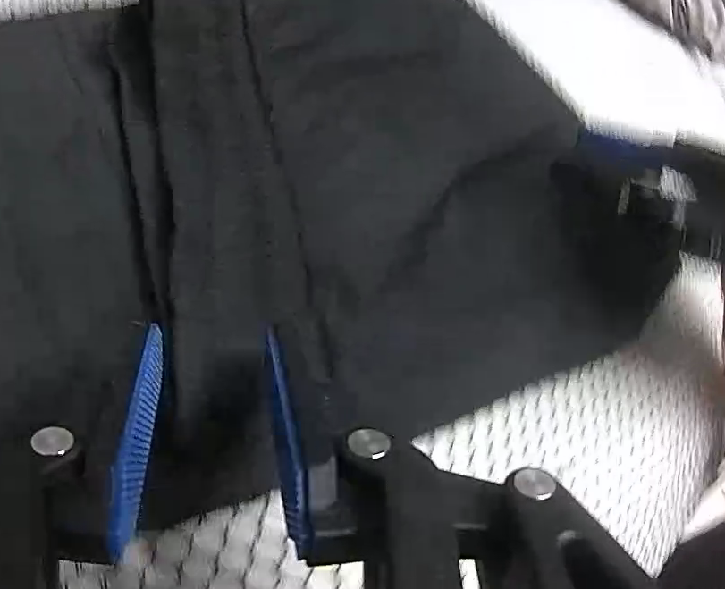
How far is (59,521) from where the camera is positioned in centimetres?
6.6

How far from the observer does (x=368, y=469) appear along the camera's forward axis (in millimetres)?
83

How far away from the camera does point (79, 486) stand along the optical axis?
0.236 ft

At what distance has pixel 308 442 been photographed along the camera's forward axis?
0.089 m

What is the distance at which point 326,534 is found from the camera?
7.4cm

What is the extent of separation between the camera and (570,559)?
7.1 cm

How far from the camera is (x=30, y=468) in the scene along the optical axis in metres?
0.069

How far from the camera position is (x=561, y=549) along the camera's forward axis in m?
0.071
